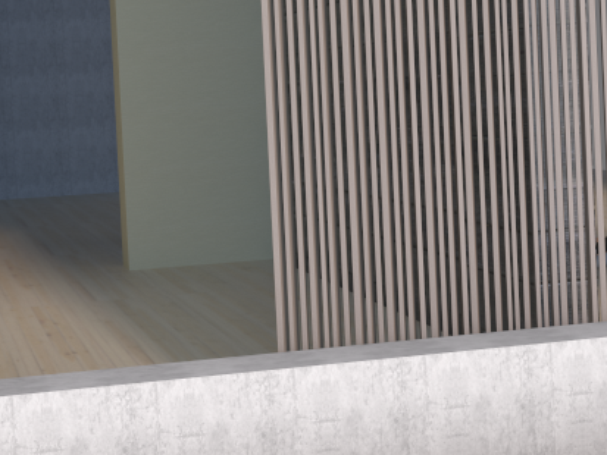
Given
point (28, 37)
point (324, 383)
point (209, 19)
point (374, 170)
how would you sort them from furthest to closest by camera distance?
point (28, 37) → point (209, 19) → point (374, 170) → point (324, 383)

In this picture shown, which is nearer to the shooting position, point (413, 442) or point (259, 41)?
point (413, 442)

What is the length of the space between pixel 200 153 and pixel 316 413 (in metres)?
3.81

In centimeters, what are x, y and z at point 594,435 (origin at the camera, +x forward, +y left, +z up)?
(340, -73, -52)

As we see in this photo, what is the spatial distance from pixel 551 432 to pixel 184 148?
3.79m

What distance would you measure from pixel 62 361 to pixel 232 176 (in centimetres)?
250

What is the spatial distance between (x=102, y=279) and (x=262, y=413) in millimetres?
3498

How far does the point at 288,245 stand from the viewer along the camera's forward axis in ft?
10.9

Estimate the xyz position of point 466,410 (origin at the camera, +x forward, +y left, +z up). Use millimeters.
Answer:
(3290, -397, -446)

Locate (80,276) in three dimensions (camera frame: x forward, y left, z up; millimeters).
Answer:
(6644, 1143, -253)

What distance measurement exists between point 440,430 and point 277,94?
0.93 meters

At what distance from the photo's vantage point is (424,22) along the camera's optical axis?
3.39 m

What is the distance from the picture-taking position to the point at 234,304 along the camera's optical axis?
563 cm

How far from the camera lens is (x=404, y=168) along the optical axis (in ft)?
11.2

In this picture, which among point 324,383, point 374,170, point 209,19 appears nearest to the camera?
point 324,383

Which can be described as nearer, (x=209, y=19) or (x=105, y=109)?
(x=209, y=19)

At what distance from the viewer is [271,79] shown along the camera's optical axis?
328 cm

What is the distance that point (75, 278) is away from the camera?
6597 mm

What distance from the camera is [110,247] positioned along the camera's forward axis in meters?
7.83

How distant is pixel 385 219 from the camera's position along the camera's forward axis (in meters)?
3.41

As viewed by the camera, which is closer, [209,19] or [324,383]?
[324,383]

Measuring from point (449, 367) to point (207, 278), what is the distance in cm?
326

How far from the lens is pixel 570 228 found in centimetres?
356
